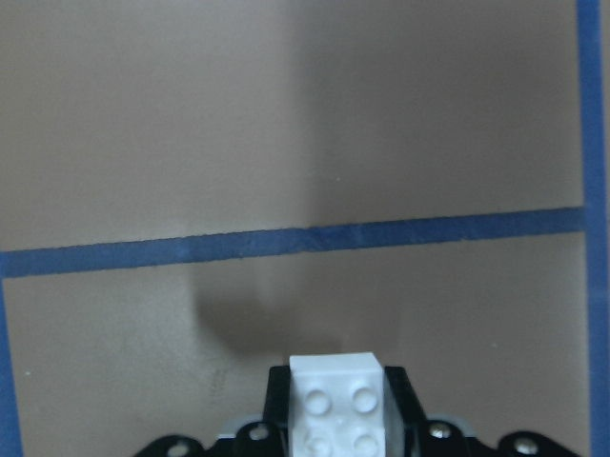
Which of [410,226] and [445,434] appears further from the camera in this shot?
[410,226]

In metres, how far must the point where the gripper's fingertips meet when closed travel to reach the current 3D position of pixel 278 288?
0.05

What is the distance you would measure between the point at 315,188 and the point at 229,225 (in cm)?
3.7

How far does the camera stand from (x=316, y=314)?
180 mm

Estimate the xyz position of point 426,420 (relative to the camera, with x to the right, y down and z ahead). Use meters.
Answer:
(0.032, 0.051, 0.118)

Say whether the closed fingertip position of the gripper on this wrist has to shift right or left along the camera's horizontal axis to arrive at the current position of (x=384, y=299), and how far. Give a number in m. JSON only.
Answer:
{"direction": "right", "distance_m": 0.019}

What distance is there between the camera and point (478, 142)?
17.9cm

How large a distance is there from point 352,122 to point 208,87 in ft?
0.19

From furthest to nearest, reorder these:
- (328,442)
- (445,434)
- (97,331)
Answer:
(97,331) > (328,442) > (445,434)

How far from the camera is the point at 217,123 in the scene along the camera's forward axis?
6.82 inches

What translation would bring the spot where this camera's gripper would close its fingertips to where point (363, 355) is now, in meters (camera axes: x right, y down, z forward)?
(0.009, -0.010, 0.006)

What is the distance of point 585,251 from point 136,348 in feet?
0.62

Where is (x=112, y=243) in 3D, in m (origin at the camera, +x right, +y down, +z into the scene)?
(-0.076, 0.005, 0.173)

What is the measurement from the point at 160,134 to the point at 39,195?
52 millimetres

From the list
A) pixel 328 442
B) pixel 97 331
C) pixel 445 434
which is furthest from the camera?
pixel 97 331

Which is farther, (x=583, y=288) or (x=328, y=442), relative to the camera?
(x=583, y=288)

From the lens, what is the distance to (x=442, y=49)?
0.18m

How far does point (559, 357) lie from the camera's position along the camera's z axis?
7.35 inches

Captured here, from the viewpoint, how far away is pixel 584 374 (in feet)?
0.61

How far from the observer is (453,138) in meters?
0.18

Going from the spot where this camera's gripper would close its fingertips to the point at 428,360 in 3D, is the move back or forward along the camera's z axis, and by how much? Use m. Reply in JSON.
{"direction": "forward", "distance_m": 0.023}

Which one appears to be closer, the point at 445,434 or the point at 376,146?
the point at 445,434

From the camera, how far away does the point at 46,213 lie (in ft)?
0.56

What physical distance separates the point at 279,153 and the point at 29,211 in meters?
0.10

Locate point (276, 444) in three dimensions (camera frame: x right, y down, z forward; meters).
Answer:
(-0.007, 0.052, 0.108)

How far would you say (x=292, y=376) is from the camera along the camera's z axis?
5.93 inches

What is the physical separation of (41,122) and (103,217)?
0.141 feet
